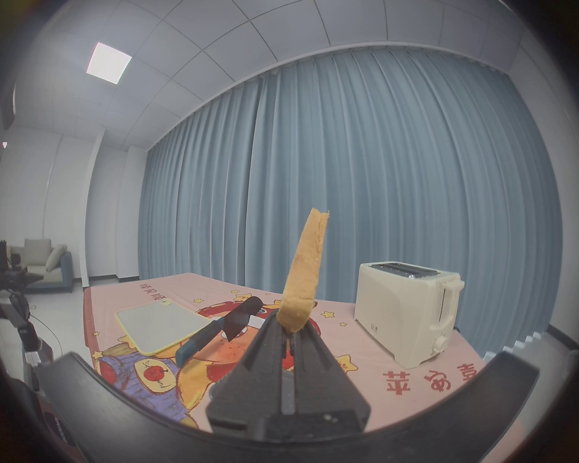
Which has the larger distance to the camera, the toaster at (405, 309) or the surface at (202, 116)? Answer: surface at (202, 116)
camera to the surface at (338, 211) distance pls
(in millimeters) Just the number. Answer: 982
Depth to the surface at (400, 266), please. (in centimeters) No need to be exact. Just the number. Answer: 33
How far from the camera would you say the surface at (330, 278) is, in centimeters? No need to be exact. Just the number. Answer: 98
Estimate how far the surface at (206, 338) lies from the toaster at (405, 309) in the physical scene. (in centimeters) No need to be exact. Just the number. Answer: 35
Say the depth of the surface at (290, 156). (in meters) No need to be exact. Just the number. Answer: 1.15
